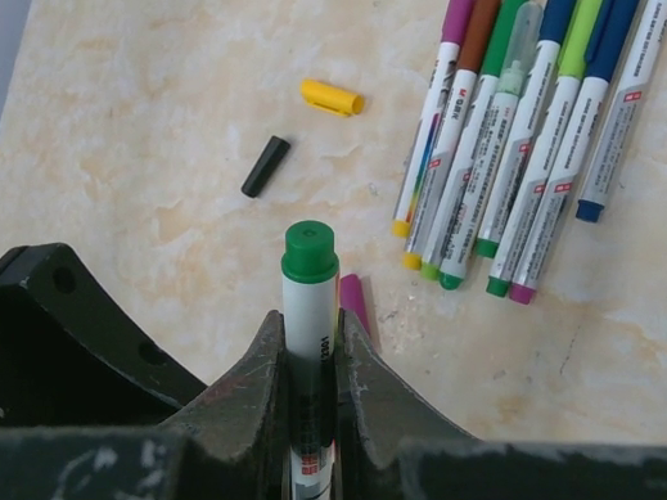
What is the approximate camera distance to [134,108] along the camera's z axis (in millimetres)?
444

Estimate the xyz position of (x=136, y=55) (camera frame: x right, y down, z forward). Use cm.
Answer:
(-16.2, -16.0, 45.3)

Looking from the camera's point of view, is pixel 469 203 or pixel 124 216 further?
pixel 124 216

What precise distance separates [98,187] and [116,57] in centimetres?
11.4

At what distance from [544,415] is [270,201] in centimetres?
19.5

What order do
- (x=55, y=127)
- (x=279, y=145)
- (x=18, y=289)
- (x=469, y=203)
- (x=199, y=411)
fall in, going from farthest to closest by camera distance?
(x=55, y=127), (x=279, y=145), (x=469, y=203), (x=18, y=289), (x=199, y=411)

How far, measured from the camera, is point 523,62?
0.250 metres

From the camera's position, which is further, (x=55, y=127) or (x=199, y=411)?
(x=55, y=127)

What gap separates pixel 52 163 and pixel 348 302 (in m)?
0.364

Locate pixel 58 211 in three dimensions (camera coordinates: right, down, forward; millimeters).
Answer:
(-244, -34, 491)

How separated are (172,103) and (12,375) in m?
0.308

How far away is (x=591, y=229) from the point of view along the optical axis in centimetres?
23.3

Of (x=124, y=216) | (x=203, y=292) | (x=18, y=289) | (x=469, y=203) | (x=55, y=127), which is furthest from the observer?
(x=55, y=127)

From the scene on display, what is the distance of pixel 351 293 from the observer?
287mm

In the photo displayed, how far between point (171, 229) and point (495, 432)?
0.844ft

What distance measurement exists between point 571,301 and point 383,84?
152 mm

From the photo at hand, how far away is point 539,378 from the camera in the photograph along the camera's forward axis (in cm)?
23.7

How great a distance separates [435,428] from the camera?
0.247 feet

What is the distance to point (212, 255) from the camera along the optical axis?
36.6cm

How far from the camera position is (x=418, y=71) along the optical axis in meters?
0.293

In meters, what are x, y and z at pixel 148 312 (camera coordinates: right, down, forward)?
(-0.132, 0.045, 0.397)

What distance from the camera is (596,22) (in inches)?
9.18

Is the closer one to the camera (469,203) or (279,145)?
(469,203)
